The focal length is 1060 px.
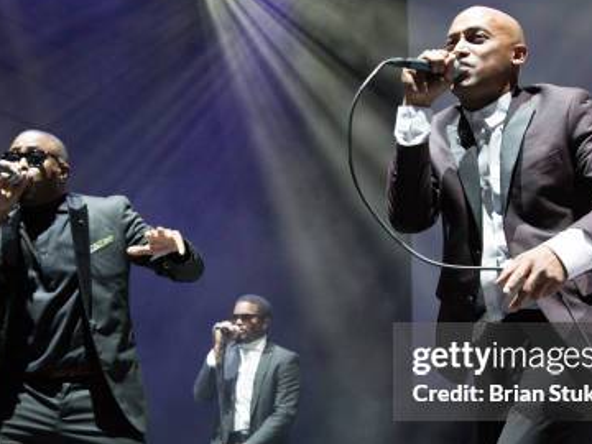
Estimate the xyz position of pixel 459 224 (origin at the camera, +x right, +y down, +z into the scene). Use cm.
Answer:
(41, 1, 268)

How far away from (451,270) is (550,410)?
1.45 feet

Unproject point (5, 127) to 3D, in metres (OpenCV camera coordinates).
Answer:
(-2.44, -0.79, 8.98)

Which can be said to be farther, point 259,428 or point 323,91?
point 323,91

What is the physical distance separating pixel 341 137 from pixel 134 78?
6.56ft

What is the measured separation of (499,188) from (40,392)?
1707 millimetres

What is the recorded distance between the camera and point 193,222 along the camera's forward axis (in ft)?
30.3

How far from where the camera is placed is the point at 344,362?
27.6ft

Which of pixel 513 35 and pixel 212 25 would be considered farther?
pixel 212 25

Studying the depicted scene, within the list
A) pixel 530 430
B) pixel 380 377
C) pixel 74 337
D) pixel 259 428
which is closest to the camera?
pixel 530 430

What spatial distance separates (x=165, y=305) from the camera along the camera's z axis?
9.32 m

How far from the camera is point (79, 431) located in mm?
3387

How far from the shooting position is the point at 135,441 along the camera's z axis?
3439mm

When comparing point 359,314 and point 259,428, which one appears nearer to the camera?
point 259,428

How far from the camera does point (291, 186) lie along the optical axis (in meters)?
8.79

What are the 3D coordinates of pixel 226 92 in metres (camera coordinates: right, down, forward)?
(-0.59, -1.09, 9.02)

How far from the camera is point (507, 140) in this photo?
2.63 m

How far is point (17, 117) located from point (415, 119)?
275 inches

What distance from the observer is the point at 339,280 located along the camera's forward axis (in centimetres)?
849

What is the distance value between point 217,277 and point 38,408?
569 centimetres

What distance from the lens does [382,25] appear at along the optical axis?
8668mm

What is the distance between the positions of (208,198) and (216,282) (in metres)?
0.73

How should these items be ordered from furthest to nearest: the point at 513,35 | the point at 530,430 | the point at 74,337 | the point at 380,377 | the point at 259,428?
the point at 380,377
the point at 259,428
the point at 74,337
the point at 513,35
the point at 530,430
